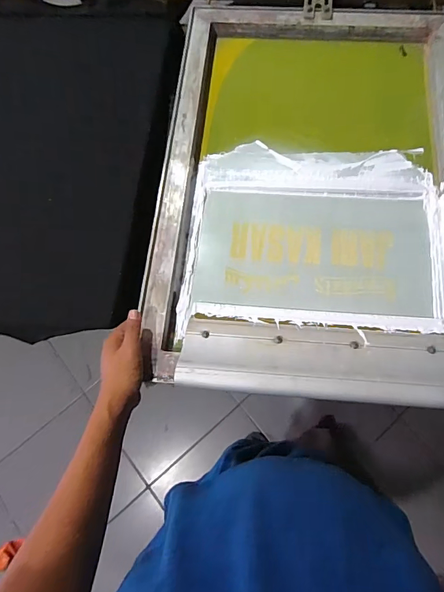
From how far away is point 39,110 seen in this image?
0.838m

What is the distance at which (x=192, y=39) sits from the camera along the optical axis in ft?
2.206

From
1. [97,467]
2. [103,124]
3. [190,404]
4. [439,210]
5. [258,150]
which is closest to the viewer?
[97,467]

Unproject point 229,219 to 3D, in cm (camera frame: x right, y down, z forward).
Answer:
(1.4, -12.3, 60.9)

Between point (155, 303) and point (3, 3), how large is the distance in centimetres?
76.0

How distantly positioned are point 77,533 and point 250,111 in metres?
0.648

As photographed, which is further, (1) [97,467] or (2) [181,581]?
(1) [97,467]

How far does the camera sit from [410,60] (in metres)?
0.644

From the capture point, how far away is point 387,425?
50.25 inches

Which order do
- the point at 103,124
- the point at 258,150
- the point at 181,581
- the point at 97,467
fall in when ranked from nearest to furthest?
the point at 181,581 < the point at 97,467 < the point at 258,150 < the point at 103,124

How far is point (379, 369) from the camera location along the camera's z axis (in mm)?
478

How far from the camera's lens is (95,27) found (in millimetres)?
891

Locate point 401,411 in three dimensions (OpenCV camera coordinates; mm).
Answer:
(595, 376, 1261)

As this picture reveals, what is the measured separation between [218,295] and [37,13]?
768 millimetres

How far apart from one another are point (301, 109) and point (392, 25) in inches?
8.74

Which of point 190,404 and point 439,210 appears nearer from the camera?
point 439,210

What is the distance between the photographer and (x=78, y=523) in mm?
440

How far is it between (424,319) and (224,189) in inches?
14.11

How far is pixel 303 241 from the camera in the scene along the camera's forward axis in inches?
23.21

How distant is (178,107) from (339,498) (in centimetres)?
60.5

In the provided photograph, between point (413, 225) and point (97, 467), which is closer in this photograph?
point (97, 467)

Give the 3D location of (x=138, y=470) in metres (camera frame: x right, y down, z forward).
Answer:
(-0.265, 0.567, 1.362)

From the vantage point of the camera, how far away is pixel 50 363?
5.554 feet
